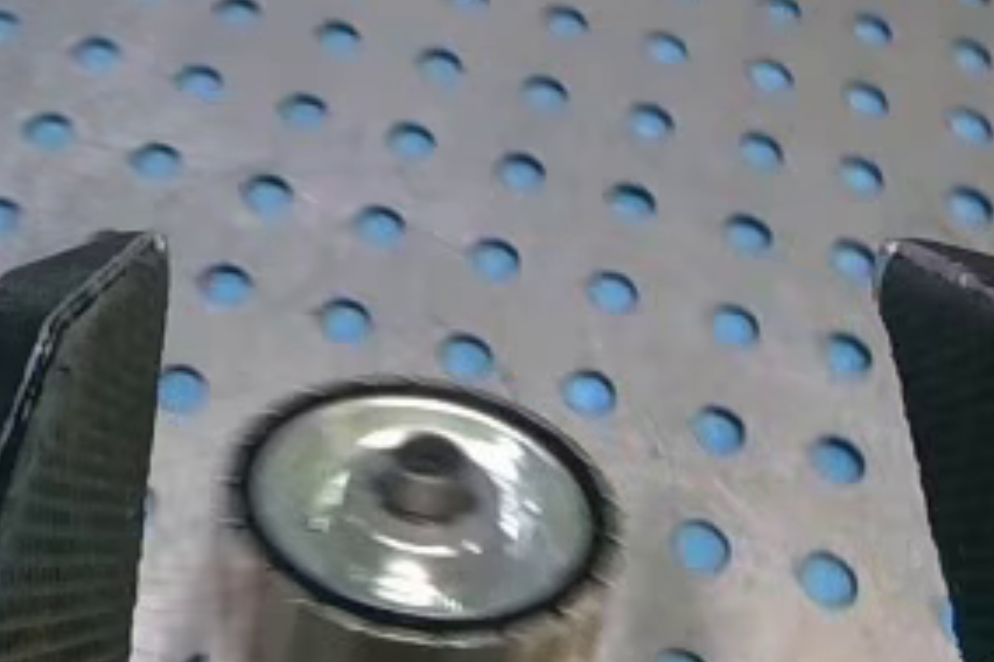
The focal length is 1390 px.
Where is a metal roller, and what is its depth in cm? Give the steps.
Location: (421, 548)
Edges: (222, 567), (596, 642)
Size in pixels = √((596 − 222)² + (642 − 567)²) = 381 px
Actual size ≈ 3.7 cm
Depth = focal length × actual size ÷ size in pixels = 1390 × 3.7 ÷ 381 = 13.5 cm
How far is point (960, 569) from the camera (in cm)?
9.2
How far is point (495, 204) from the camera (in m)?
0.19
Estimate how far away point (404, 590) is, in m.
0.13
